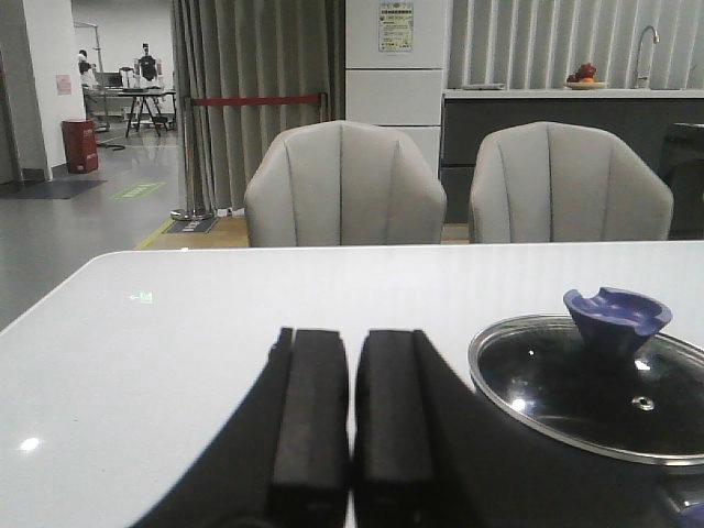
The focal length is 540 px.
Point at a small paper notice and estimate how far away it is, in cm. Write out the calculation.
Pixel: (399, 26)
Opposite edges: (378, 27), (413, 27)
Size in the image = 413 - 378 = 35 px
True size ≈ 19.0 cm
Distance from the camera = focal length * true size / size in the image = 540 * 19.0 / 35 = 293.1 cm
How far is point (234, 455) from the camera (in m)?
0.077
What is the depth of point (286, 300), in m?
0.683
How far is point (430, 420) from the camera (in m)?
0.086
